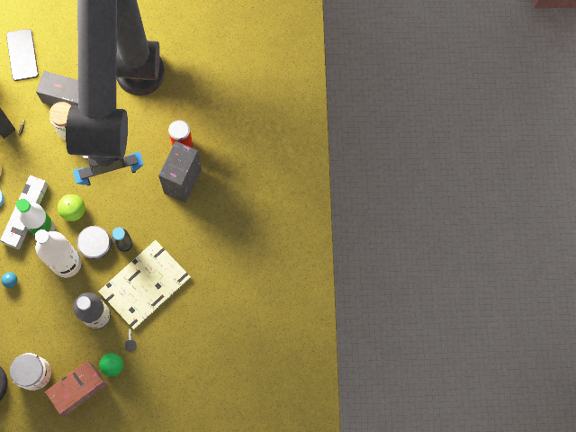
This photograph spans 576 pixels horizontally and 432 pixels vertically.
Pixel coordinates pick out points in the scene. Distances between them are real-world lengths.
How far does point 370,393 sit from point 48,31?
1.57 m

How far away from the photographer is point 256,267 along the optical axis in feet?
8.11

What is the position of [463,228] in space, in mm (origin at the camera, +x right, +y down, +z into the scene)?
(618, 43, 3413)

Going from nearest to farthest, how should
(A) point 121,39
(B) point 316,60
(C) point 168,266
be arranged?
(A) point 121,39 → (C) point 168,266 → (B) point 316,60

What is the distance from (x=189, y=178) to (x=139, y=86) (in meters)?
0.32

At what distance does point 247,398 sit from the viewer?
239.2 cm

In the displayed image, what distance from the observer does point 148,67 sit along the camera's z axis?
2.46 m

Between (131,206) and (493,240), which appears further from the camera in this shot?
(493,240)

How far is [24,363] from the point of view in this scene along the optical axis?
2.30 m

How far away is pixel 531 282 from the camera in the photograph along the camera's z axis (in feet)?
11.07

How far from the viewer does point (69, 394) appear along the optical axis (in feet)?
7.56

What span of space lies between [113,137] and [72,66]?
0.75 m

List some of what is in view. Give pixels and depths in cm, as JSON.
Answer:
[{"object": "jar", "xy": [30, 372], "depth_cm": 229.4}, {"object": "box", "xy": [14, 223], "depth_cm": 244.0}]

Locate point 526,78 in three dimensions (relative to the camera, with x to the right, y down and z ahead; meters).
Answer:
(0.880, -0.505, 3.562)

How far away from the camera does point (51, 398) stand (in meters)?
2.30

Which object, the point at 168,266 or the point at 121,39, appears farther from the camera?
the point at 168,266

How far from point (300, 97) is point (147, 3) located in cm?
49.7

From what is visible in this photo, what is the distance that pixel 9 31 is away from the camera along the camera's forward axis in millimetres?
2598
